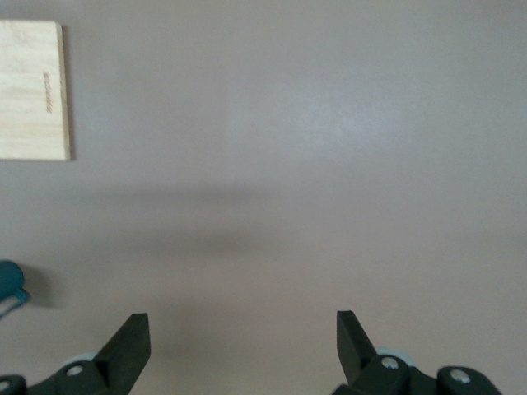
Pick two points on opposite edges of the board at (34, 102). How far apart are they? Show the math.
Real span ≈ 23.5 cm
Opposite edges: (34, 21), (34, 159)
Span in the image = 159 - 21 = 138 px
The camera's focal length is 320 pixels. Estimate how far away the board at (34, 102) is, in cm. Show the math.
Depth = focal length · real span / span in the image = 320 · 23.5 / 138 = 54.5 cm
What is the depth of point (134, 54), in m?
0.560
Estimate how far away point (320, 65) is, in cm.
55.1
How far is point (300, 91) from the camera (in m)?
0.559
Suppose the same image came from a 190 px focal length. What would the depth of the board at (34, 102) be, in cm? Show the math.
Depth = focal length · real span / span in the image = 190 · 23.5 / 138 = 32.4 cm
